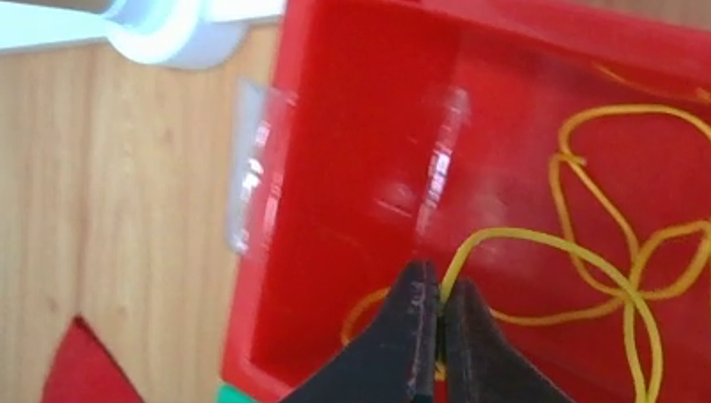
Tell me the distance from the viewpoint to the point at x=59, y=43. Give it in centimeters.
Approximately 35.4 centimeters.
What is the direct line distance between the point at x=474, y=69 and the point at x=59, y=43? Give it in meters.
About 0.205 meters.
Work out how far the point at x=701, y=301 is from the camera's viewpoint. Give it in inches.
8.3 inches or so.
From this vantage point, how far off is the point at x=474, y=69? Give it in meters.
I'd say 0.239 meters.
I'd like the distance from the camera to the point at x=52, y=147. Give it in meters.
0.379 meters.
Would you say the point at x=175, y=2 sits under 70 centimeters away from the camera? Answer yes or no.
yes
